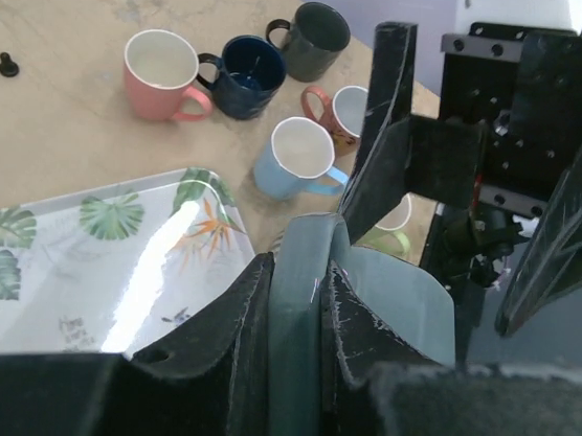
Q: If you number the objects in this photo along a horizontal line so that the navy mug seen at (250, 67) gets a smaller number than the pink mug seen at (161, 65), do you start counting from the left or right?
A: right
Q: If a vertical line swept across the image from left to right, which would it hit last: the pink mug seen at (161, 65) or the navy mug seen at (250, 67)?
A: the navy mug
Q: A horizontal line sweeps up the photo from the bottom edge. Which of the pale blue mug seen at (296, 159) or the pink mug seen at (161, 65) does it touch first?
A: the pale blue mug
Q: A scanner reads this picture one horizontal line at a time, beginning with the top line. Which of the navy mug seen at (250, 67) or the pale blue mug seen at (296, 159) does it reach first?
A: the navy mug
